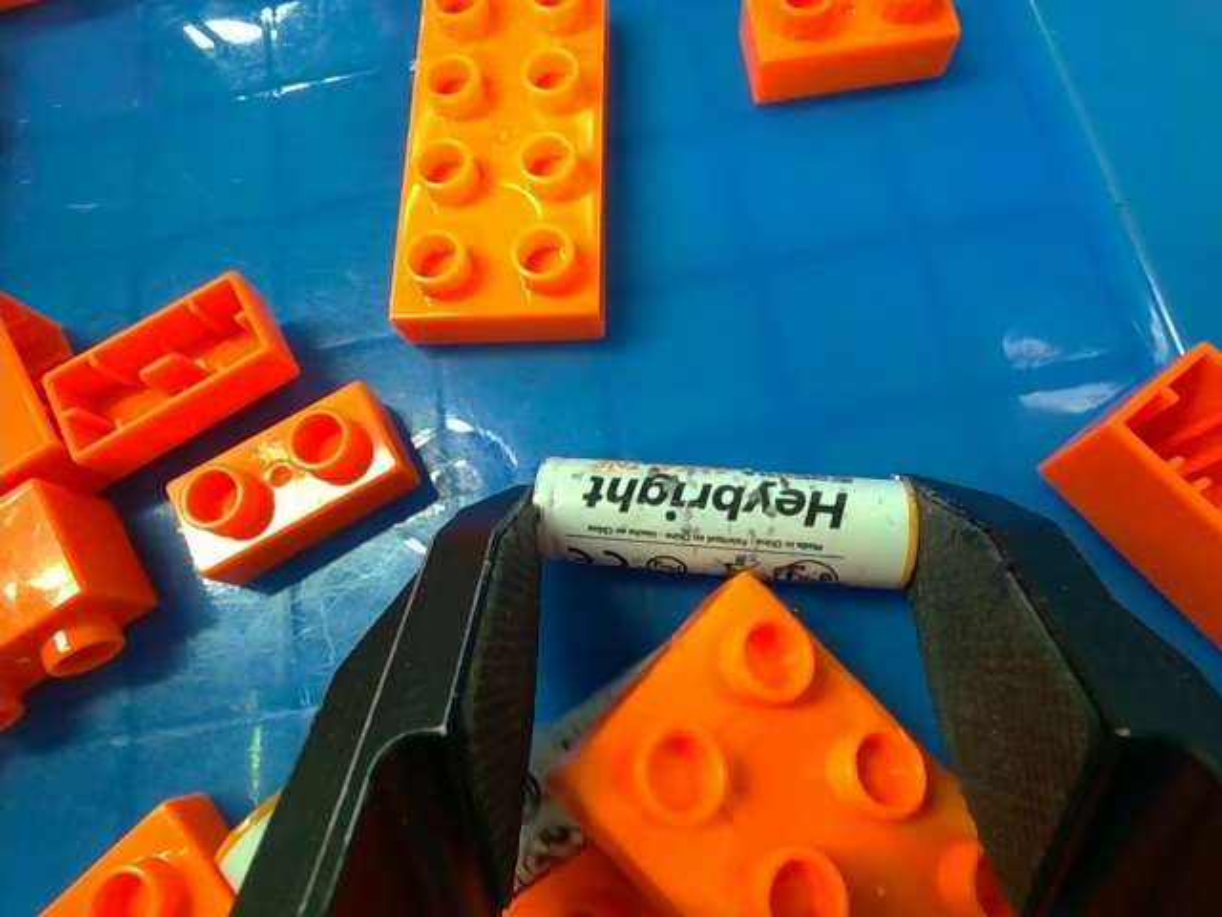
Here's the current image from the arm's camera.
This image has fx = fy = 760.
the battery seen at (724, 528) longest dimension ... 4.8 centimeters
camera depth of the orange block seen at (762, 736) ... 8.4 centimeters
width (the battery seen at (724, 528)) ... 1.4 centimeters
